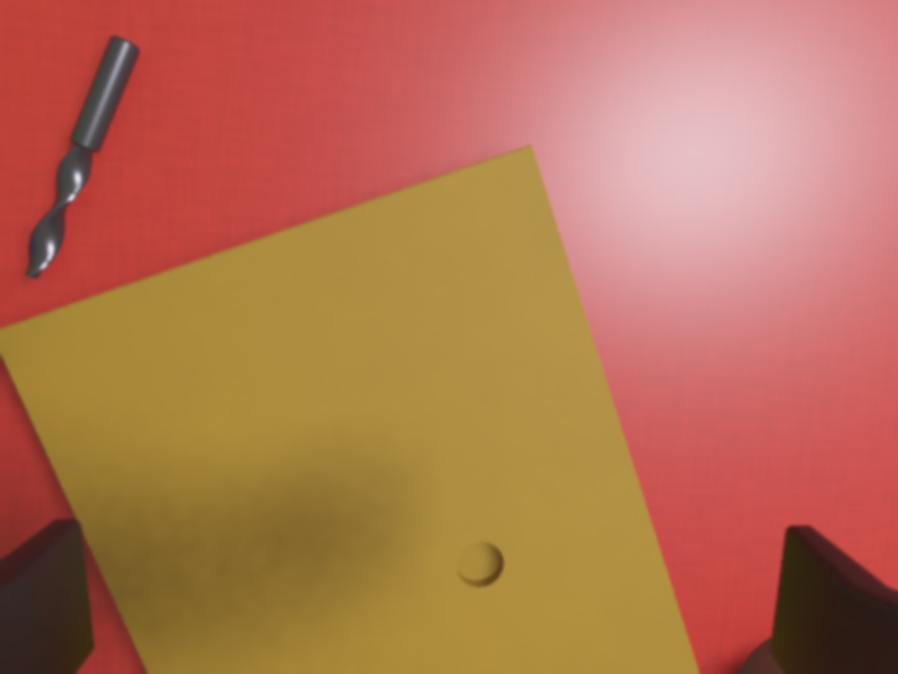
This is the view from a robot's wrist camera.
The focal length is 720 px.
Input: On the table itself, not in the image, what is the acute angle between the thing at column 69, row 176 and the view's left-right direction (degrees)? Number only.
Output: 66
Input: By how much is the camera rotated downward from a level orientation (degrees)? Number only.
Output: 80
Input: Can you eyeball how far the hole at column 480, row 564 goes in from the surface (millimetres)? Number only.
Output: 5
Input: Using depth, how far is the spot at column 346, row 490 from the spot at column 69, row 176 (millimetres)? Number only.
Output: 112
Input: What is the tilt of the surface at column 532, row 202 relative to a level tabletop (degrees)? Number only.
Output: 0
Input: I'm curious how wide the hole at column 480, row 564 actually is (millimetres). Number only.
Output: 14
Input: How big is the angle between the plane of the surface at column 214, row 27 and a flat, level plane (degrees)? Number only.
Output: 0
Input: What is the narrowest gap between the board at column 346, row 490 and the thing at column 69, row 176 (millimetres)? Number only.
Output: 9
